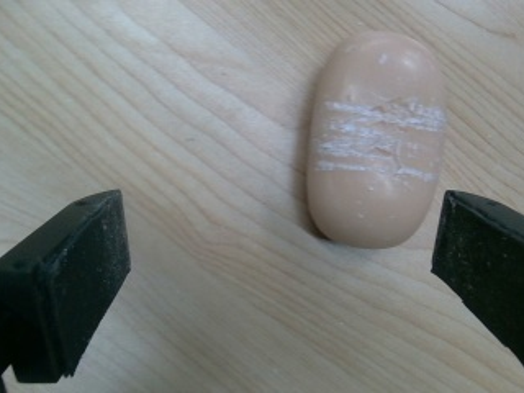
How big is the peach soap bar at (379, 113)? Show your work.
True span ≈ 8.8 cm
Edges: (363, 245), (390, 32)
Span in pixels = √((390 - 363)² + (245 - 32)²) = 215 px
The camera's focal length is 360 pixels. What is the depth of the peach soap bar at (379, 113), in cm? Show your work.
Distance from the camera = focal length · true span / span in pixels = 360 · 8.8 / 215 = 14.7 cm
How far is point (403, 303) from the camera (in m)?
0.169
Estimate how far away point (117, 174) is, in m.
0.153
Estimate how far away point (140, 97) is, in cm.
15.4
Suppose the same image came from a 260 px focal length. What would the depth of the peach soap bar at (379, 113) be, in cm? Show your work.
Distance from the camera = focal length · true span / span in pixels = 260 · 8.8 / 215 = 10.6 cm
